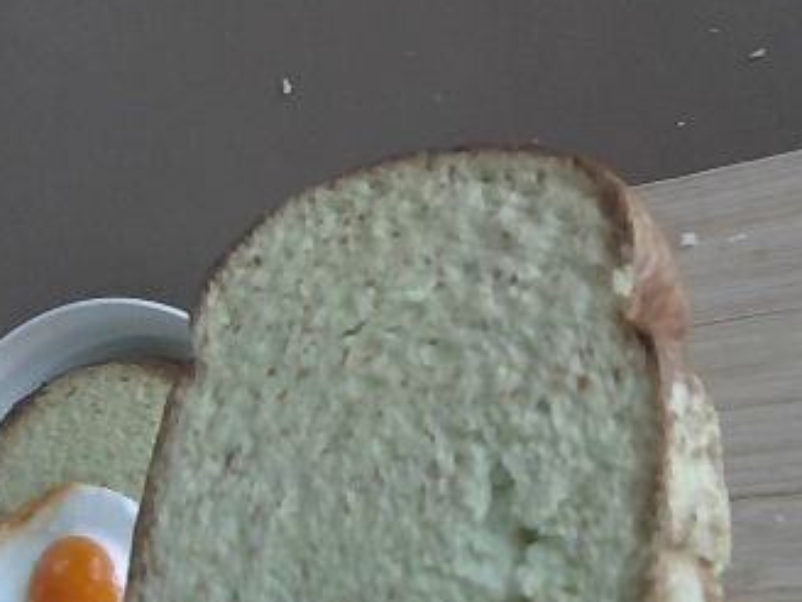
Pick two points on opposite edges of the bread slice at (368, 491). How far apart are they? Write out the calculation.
Actual span ≈ 9.4 cm
Endpoints: (145, 491), (727, 491)
Apparent span = 727 - 145 = 582 px
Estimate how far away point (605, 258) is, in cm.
15.9
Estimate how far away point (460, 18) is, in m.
0.36
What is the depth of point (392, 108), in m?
0.37
